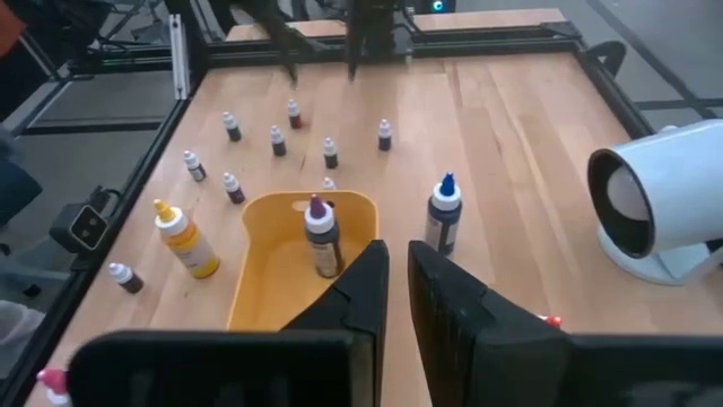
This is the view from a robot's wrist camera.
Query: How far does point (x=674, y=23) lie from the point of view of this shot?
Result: 251.4 centimetres
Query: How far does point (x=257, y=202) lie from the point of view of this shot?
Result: 39.1 centimetres
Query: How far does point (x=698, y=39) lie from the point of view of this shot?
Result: 236.2 centimetres
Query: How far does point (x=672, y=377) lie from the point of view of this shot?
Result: 3.5 centimetres
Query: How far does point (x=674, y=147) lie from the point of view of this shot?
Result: 31.1 centimetres
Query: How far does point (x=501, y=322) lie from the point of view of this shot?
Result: 6.2 centimetres
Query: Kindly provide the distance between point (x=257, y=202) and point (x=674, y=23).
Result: 334.8 centimetres
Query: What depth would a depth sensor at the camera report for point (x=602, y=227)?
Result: 42.6 centimetres
